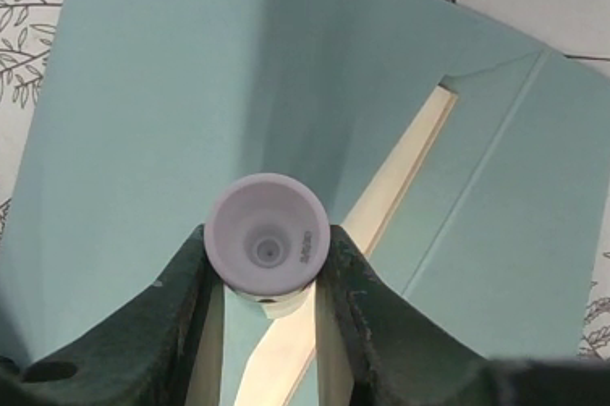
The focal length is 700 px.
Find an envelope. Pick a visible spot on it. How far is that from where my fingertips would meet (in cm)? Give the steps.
Where the fingertips would meet: at (269, 241), depth ~ 14.9 cm
Envelope: at (254, 57), depth ~ 16.9 cm
Ahead = object depth - fingertip depth = 16.9 - 14.9 = 2.0 cm
Right of the fingertips ~ -0.4 cm
Down from the fingertips ~ -4.2 cm
Straight-line distance = sqrt(ahead**2 + right**2 + down**2) = sqrt(2.0**2 + (-0.4)**2 + (-4.2)**2) = 4.7 cm
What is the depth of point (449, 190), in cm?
16.6
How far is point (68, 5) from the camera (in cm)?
17.8
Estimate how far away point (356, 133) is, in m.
0.17
